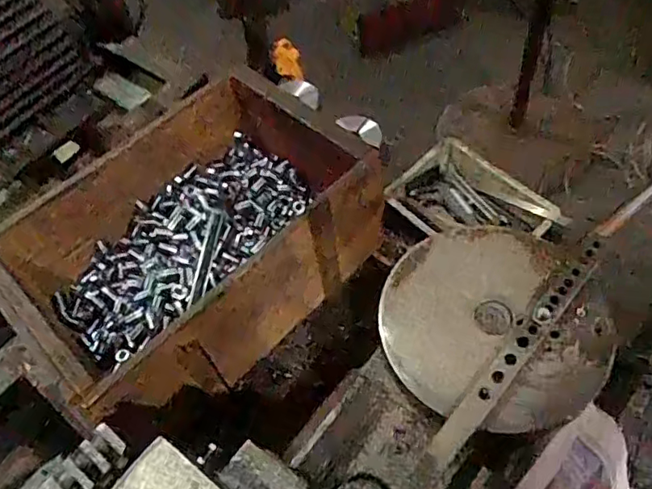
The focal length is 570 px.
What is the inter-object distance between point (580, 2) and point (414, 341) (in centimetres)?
28.1

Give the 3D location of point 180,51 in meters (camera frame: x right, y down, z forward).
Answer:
(-0.233, -0.310, 0.921)

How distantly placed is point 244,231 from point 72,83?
303mm

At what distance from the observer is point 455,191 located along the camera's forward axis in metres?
0.70

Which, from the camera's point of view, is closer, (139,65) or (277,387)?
(277,387)

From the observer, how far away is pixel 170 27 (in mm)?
899

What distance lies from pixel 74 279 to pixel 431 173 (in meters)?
0.44

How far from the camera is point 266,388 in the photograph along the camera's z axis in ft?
1.99

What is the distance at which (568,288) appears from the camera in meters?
0.47

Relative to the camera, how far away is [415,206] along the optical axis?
27.27 inches

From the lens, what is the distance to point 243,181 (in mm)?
674

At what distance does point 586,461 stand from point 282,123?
45.8 cm

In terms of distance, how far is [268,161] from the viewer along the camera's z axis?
2.276 feet

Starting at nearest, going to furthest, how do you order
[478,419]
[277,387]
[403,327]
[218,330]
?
1. [478,419]
2. [403,327]
3. [218,330]
4. [277,387]

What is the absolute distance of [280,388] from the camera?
1.987 feet

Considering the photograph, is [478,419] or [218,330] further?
[218,330]

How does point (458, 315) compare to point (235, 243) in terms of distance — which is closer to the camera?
point (458, 315)

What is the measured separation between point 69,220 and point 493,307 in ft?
1.49

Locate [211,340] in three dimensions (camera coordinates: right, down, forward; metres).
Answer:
(-0.105, 0.088, 0.526)

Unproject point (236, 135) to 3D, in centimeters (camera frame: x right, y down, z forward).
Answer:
(-11.2, -13.7, 72.3)

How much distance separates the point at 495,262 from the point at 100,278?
43.4 cm

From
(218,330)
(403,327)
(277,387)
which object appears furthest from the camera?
(277,387)

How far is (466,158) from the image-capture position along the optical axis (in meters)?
0.71
